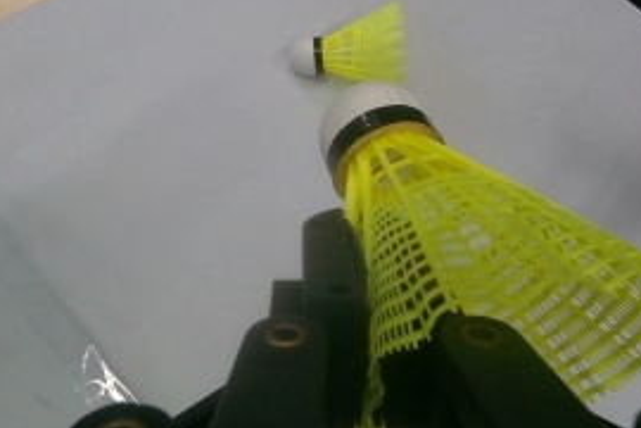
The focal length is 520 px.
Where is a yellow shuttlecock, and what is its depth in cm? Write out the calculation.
Pixel: (362, 51)
Edge pixels: (297, 42), (402, 42)
Size in pixels = 402 − 297 = 105 px
Actual size ≈ 7.3 cm
Distance from the camera = focal length × actual size / size in pixels = 520 × 7.3 / 105 = 36.2 cm
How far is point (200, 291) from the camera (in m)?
0.301
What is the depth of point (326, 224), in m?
0.110
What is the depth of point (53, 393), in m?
0.262
